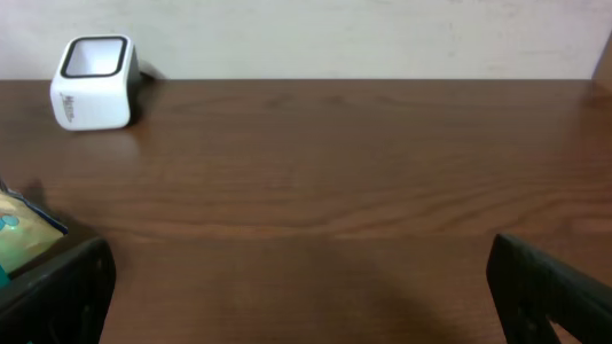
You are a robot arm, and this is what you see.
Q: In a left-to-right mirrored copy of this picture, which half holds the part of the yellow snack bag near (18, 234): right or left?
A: right
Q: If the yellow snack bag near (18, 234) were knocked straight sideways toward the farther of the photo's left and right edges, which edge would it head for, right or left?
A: right
